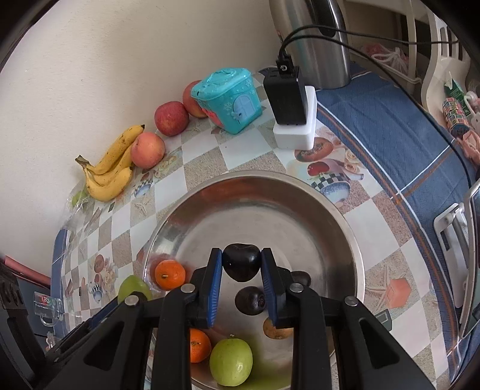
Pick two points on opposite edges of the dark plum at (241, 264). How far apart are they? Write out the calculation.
Real size ≈ 2.7 cm
Endpoints: (241, 243), (241, 282)
Size in pixels = 282 - 243 = 39 px
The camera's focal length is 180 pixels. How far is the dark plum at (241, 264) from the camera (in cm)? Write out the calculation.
Distance = focal length · real size / size in pixels = 180 · 2.7 / 39 = 12.5 cm
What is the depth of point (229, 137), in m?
0.283
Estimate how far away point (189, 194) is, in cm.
21.4
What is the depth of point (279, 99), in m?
0.172
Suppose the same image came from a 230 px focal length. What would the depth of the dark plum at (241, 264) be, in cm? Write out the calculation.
Distance = focal length · real size / size in pixels = 230 · 2.7 / 39 = 15.9 cm
